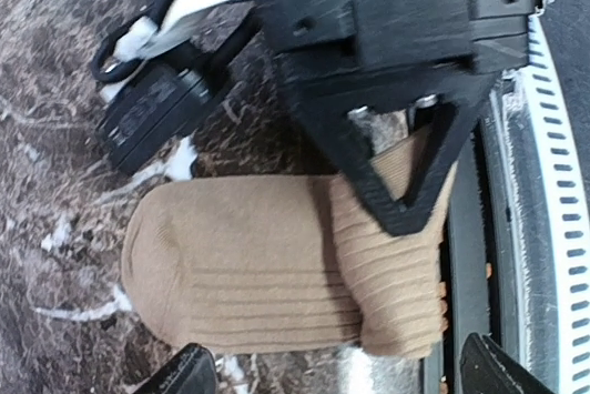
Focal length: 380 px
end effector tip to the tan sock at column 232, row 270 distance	8 centimetres.
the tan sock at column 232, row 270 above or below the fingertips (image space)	Above.
